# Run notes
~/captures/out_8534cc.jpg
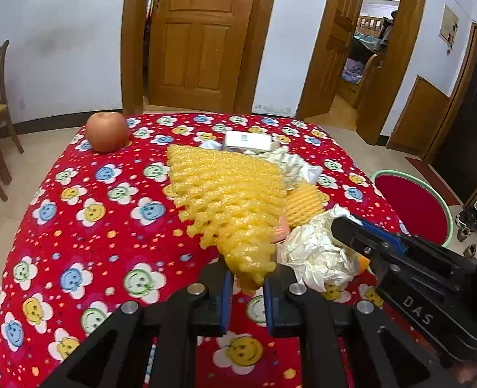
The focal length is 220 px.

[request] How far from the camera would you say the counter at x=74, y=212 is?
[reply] I'd say 209 mm.
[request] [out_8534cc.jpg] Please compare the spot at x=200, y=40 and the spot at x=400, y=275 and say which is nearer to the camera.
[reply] The spot at x=400, y=275 is closer.
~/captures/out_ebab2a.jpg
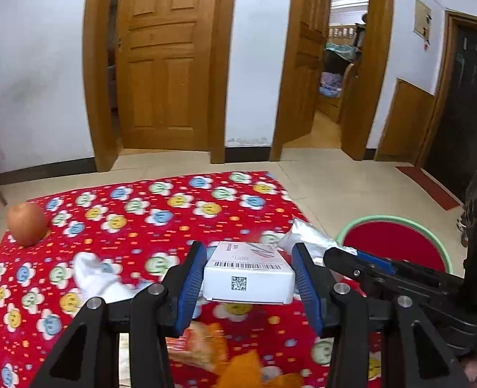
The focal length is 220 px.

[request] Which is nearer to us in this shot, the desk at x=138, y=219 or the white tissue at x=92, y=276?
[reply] The white tissue is closest.
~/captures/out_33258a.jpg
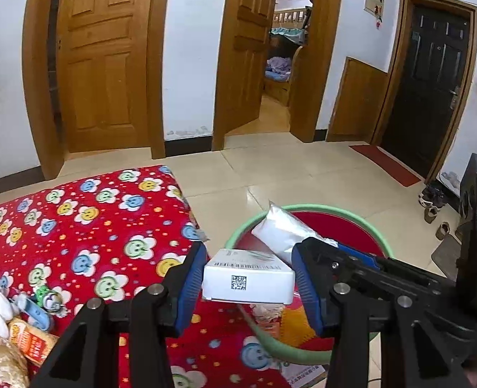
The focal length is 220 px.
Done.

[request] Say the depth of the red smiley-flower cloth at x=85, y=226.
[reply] It's roughly 243 mm from the lens.
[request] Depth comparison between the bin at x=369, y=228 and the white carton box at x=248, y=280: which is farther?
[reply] The bin, by depth.
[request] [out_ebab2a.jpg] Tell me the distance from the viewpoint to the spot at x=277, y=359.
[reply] The depth is 158 mm.
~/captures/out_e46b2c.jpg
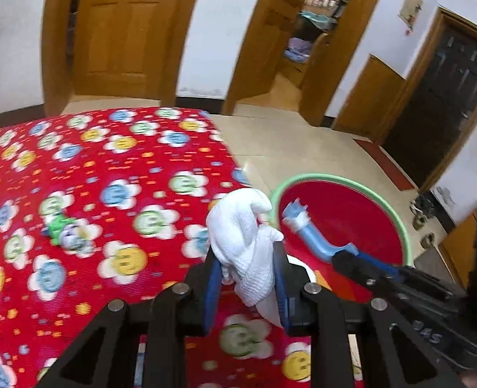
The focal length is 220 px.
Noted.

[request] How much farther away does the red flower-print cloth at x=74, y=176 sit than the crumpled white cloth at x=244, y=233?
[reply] 86 mm farther.
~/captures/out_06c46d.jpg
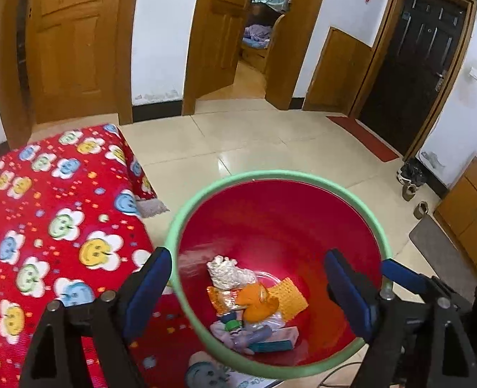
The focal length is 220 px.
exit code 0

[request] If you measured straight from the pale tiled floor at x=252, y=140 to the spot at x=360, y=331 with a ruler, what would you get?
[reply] ~1382 mm
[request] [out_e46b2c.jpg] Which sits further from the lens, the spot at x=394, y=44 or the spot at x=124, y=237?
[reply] The spot at x=394, y=44 is more distant.
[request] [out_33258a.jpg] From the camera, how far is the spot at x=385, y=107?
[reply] Somewhere near 1917 mm.
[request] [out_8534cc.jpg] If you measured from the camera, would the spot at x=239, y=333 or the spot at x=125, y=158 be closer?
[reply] The spot at x=239, y=333 is nearer the lens.
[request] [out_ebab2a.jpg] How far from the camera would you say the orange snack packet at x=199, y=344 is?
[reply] Somewhere near 155 mm.
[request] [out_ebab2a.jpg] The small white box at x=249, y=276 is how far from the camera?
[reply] About 99 mm from the camera.
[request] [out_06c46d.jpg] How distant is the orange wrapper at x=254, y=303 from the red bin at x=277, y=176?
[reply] I'd say 212 mm.
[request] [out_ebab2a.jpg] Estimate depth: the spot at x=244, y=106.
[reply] 1401 mm.
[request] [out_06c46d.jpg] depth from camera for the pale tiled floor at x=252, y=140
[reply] Maybe 1385 mm.
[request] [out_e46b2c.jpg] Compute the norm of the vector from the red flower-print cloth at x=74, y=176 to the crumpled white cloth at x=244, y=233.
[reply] I'd say 205 mm.
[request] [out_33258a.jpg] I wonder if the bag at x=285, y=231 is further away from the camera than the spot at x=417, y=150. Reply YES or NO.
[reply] NO
